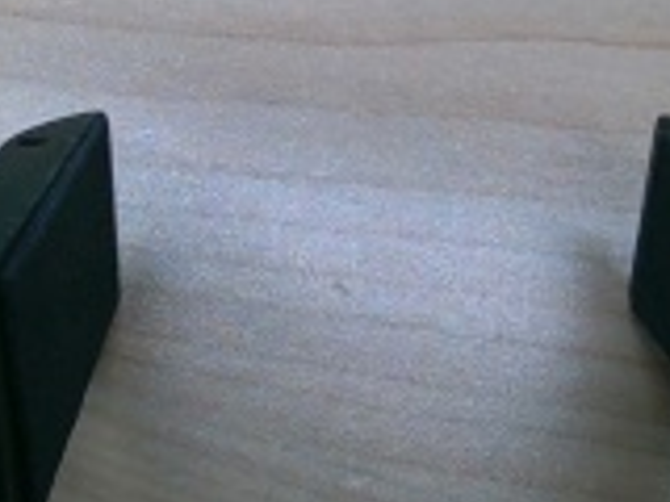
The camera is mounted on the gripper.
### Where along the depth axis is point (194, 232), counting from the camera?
The z-distance from the camera to point (194, 232) is 11.4 cm.

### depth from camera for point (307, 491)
The z-distance from the camera to point (307, 491) is 10.4 cm.

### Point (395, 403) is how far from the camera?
From where the picture was taken, point (395, 403) is about 10.8 cm away.

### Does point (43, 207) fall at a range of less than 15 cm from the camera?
yes

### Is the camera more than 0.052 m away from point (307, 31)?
yes

